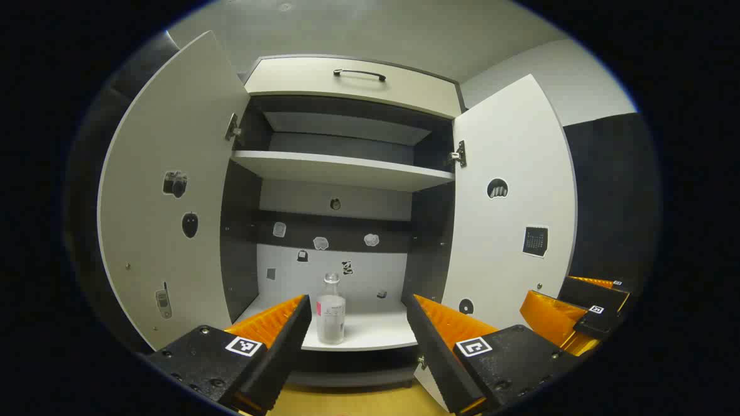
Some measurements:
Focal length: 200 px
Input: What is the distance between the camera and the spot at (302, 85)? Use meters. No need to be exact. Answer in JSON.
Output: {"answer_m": 0.34}
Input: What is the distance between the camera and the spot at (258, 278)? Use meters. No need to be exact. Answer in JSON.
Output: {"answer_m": 0.54}
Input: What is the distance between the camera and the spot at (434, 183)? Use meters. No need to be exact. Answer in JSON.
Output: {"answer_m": 0.47}
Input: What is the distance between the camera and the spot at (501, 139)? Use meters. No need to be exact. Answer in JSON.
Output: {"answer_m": 0.26}
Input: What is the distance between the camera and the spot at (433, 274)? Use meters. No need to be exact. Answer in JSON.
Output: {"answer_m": 0.44}
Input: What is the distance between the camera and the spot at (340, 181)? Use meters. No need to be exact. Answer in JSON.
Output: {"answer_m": 0.54}
